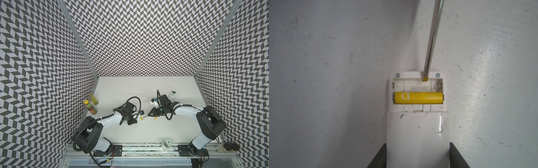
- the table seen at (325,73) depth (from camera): 12.7 cm.
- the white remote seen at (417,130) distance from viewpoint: 8.1 cm.
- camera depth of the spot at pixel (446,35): 9.9 cm.
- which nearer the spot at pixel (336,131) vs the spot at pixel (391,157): The spot at pixel (391,157).
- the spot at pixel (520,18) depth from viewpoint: 8.6 cm.
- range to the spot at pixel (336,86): 12.3 cm.
